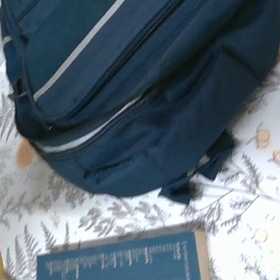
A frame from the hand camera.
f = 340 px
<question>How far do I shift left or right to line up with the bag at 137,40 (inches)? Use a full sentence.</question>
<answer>Relative to the jaws, the side-to-side position of the bag at 137,40 is 0.9 inches to the left.</answer>
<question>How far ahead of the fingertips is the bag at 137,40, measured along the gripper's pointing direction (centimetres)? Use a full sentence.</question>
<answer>Along the tool axis, the bag at 137,40 sits beyond the tool tip by 20.5 centimetres.</answer>
